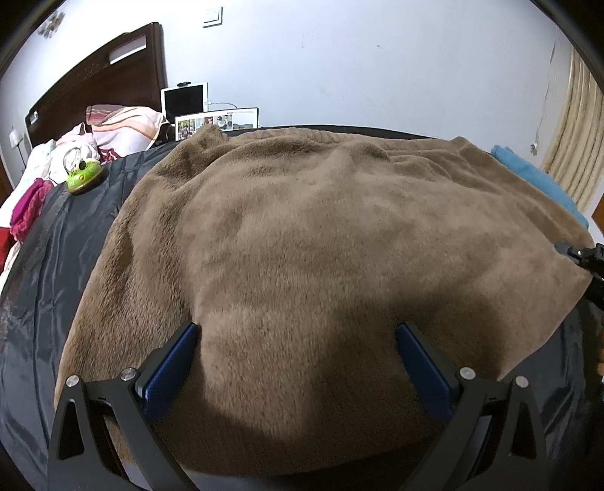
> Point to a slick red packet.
No slick red packet in view
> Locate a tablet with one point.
[185, 101]
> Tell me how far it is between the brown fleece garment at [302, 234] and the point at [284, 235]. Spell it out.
Nine millimetres
